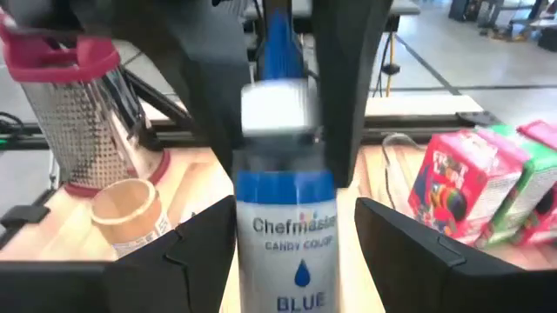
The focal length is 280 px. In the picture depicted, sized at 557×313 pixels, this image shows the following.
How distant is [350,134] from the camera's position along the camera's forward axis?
3.23 inches

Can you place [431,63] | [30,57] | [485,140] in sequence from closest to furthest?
[485,140] → [30,57] → [431,63]

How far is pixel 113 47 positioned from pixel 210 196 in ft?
0.786

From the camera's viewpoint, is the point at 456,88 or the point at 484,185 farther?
the point at 456,88

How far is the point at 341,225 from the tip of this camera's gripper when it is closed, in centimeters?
27.3

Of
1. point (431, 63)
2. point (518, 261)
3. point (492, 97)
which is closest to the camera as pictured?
point (518, 261)

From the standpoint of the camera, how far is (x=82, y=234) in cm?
37.4

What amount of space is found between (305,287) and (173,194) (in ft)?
1.251

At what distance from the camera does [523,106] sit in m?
2.174

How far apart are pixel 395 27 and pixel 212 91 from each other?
81.1cm

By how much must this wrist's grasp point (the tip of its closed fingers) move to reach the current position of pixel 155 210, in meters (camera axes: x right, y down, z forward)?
(-0.126, 0.032, 0.159)

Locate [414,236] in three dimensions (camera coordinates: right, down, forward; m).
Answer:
(0.035, 0.020, 0.071)

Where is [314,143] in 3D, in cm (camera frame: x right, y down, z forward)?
(1.1, -0.4, 8.4)

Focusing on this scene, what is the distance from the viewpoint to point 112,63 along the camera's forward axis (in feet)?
1.195

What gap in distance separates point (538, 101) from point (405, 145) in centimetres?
257.2

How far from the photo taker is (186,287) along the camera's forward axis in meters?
0.060

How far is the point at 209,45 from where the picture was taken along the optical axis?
10.0 centimetres

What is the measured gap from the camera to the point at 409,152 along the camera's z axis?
1.555 feet

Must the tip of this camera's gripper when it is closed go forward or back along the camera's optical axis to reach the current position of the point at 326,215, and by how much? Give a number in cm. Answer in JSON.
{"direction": "back", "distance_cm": 2.6}

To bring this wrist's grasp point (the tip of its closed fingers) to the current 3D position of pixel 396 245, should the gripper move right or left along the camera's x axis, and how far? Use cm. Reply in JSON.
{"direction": "right", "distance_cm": 2.2}

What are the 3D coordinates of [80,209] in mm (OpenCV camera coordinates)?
(-288, 75, 412)

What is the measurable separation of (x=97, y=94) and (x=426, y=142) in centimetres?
51.0

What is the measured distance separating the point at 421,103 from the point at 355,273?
44.0 cm

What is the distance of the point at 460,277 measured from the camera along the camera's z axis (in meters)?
0.054

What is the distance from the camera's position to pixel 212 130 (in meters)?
0.101

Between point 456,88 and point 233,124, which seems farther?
point 456,88
